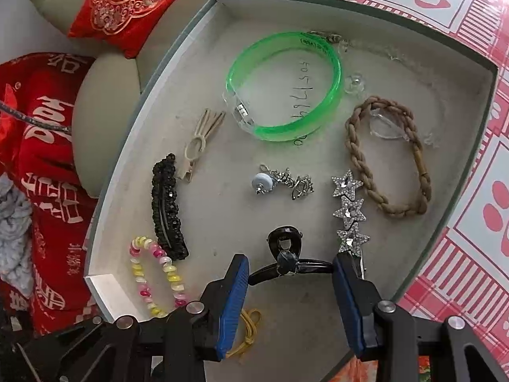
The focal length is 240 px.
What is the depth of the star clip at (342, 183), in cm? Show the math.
Real span ~ 1.4 cm
Opposite edges: (333, 181), (359, 187)
Apparent span = sqrt((359 - 333)**2 + (187 - 181)**2) = 27 px
Depth = focal length * real span / apparent span = 240 * 1.4 / 27 = 12.4 cm
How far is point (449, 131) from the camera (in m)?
0.106
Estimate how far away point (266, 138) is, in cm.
13.5
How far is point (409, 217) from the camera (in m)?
0.112
